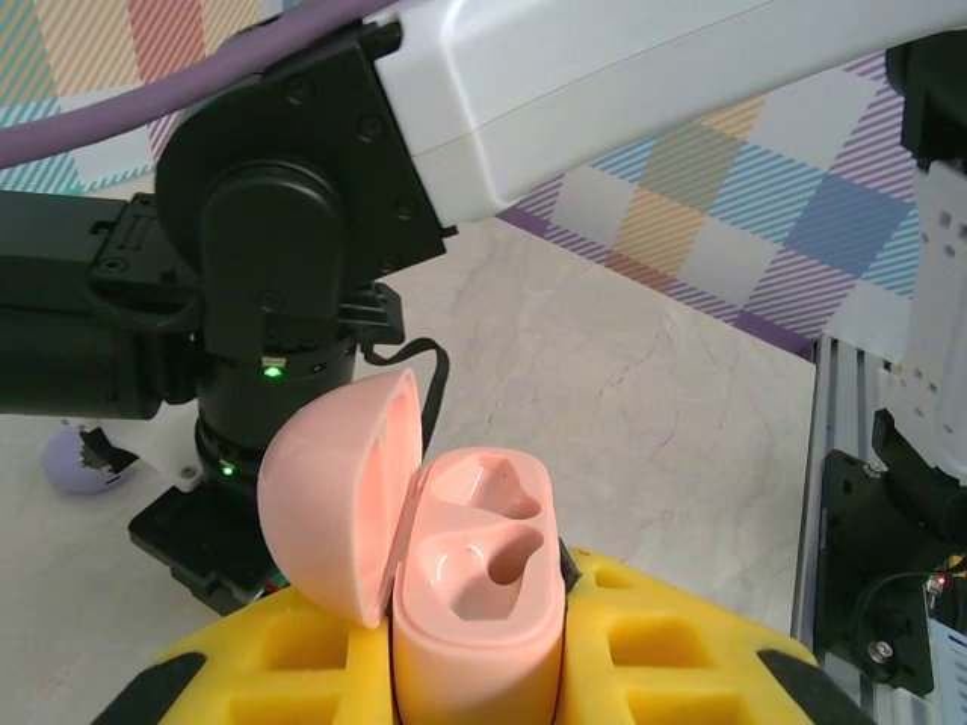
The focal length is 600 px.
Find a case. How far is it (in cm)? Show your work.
Location: (469, 604)
Edge pixels: (316, 402), (556, 693)
Apparent span = √((556 - 316)² + (693 - 402)²) = 377 px
True span ≈ 4.4 cm
Distance from the camera = focal length · true span / apparent span = 600 · 4.4 / 377 = 7.0 cm
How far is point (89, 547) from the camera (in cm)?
32.6
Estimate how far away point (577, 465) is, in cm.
45.0
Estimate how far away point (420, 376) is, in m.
0.49
